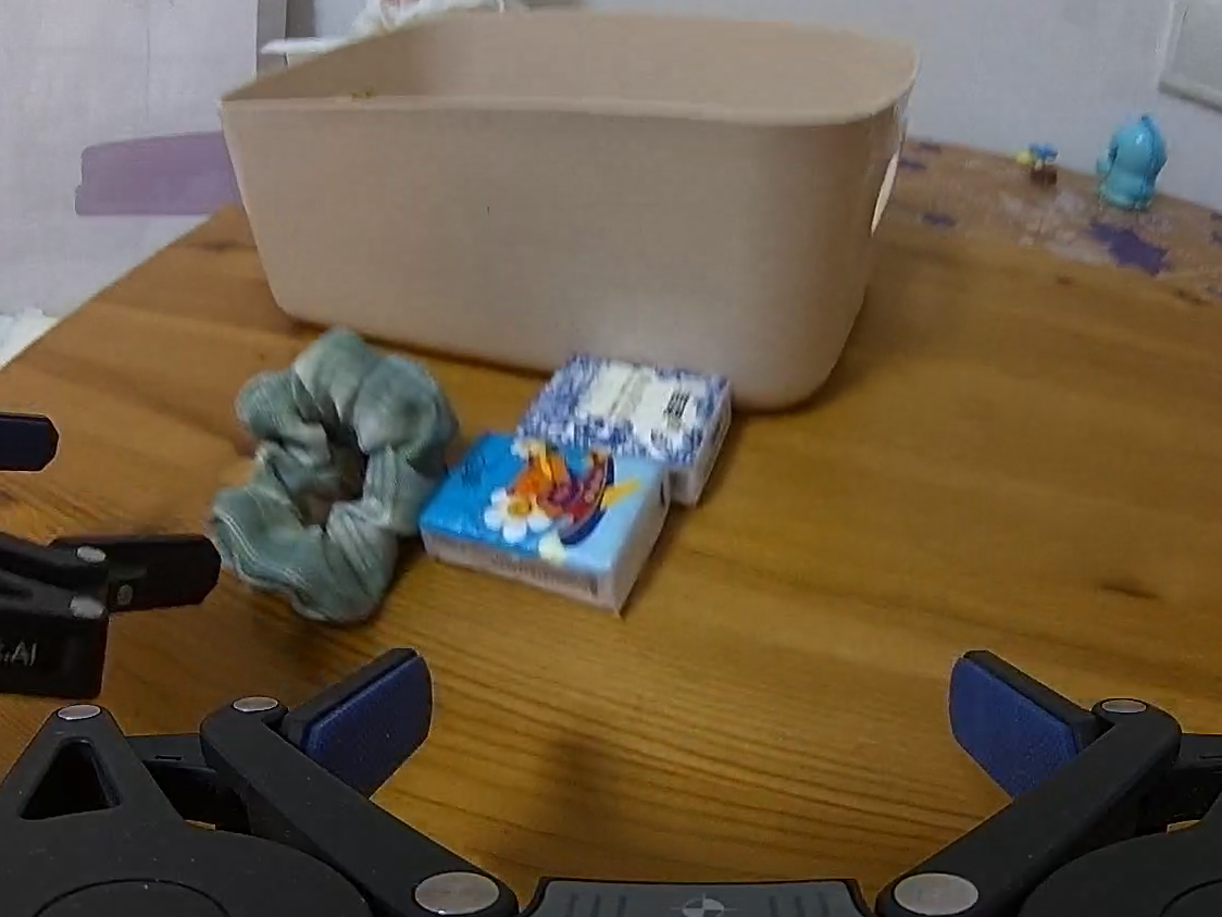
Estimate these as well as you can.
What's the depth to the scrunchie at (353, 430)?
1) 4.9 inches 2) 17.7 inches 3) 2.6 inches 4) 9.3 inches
4) 9.3 inches
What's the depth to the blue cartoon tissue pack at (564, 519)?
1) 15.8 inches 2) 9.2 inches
2) 9.2 inches
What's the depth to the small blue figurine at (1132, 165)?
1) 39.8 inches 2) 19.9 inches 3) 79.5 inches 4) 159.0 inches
2) 19.9 inches
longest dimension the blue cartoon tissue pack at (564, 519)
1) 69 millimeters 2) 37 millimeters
1) 69 millimeters
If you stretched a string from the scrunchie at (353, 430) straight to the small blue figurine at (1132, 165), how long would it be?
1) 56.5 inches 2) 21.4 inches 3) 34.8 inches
2) 21.4 inches
